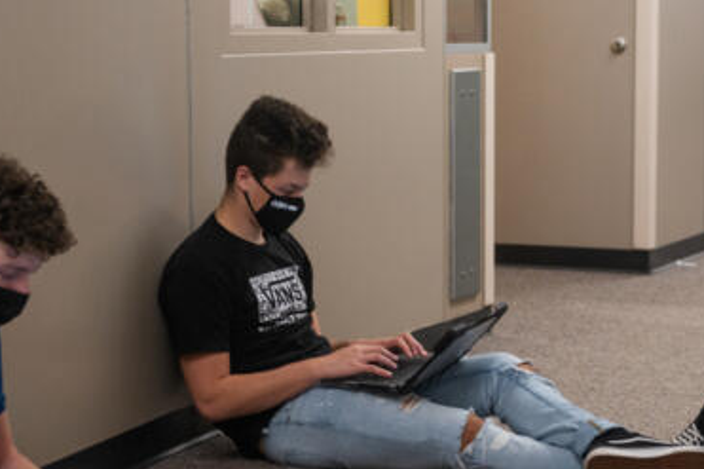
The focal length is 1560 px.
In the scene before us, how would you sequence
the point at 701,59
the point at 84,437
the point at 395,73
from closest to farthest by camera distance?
1. the point at 84,437
2. the point at 395,73
3. the point at 701,59

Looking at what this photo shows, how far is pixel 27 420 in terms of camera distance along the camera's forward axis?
316 cm

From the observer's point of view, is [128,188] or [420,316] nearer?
[128,188]

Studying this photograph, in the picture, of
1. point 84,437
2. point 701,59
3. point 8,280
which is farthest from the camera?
point 701,59

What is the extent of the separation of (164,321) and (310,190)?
0.72 metres

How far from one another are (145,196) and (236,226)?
0.23 metres

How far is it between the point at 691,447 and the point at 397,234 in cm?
164

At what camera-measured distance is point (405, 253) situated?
4.69 meters

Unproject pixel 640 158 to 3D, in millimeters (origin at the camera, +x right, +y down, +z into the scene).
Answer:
(1212, -318, 6554)

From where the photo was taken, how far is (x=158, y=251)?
11.8 ft

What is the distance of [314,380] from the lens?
11.2ft

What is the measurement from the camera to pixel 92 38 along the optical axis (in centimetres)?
332

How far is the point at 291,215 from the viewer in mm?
3501

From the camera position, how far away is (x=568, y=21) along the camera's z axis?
658cm

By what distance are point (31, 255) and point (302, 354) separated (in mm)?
1279

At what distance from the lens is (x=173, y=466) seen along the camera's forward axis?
3609 millimetres

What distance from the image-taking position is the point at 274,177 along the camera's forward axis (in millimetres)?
3422

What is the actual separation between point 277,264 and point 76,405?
1.83 feet

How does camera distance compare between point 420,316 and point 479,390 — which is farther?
point 420,316

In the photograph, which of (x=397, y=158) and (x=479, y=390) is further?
(x=397, y=158)

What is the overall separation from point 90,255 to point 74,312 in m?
0.13

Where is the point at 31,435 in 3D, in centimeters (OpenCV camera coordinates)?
(-66, 41, 317)

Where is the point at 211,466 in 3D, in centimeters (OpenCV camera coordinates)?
(-33, 54, 360)
